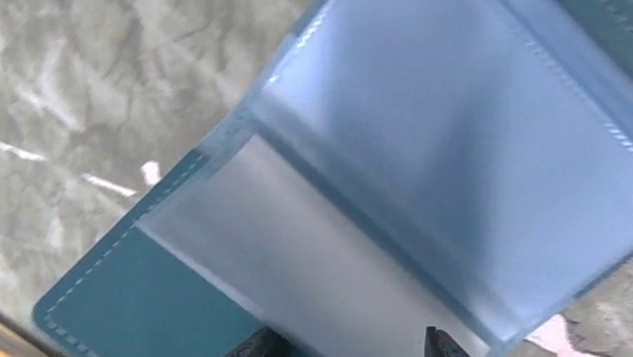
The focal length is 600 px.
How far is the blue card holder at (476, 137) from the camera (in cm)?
15.9
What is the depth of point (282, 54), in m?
0.147
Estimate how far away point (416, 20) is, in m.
0.136
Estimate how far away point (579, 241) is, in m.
0.150
